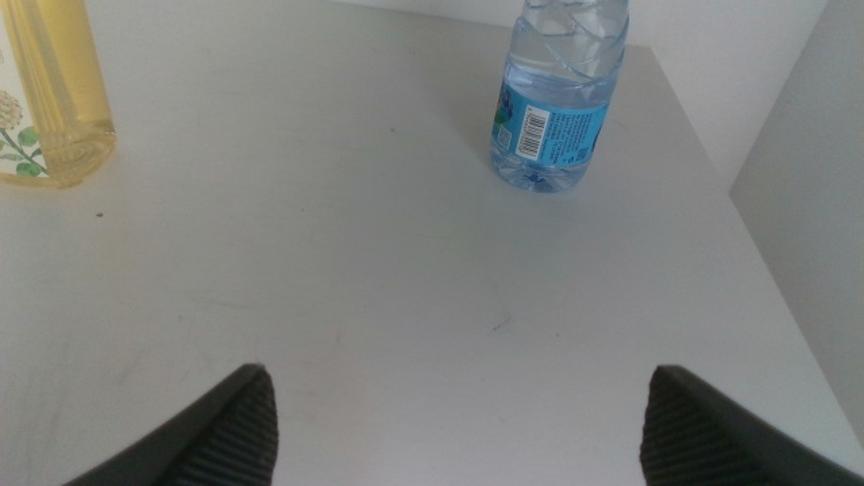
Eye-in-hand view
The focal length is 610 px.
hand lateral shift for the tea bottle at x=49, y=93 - Left by 20.2 cm.
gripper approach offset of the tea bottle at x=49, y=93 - 21.8 cm.
